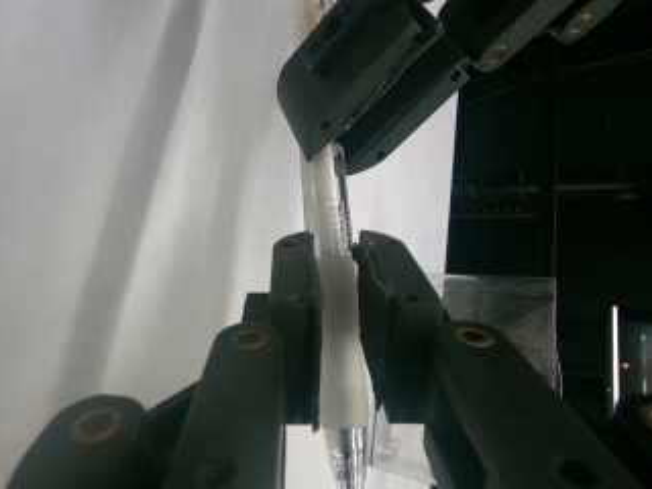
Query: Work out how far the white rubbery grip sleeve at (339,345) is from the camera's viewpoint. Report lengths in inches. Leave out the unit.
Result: 3
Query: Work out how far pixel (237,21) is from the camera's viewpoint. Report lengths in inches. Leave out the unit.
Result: 6
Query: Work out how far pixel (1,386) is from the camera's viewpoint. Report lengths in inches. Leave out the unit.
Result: 3
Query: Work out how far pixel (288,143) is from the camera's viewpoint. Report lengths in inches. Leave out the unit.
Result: 8
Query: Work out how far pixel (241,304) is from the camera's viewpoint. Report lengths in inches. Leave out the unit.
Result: 6
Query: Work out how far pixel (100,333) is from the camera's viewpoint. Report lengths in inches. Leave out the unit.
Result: 4
